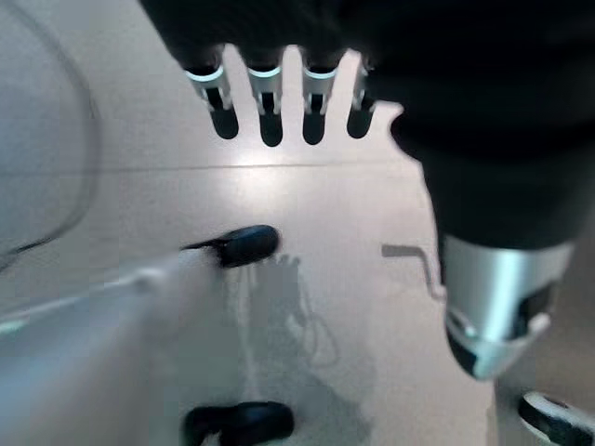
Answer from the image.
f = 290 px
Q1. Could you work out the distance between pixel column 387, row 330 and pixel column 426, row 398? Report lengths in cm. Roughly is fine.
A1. My estimate is 15 cm.

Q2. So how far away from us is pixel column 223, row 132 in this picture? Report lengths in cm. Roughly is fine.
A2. Roughly 17 cm from the viewpoint.

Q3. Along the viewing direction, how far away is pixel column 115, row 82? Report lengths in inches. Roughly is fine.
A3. Roughly 22 in.

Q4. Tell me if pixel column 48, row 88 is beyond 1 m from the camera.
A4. no

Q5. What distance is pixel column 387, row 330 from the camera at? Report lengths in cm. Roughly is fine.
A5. It's roughly 58 cm from the lens.

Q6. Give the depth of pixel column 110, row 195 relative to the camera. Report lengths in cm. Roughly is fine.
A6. Close to 55 cm.

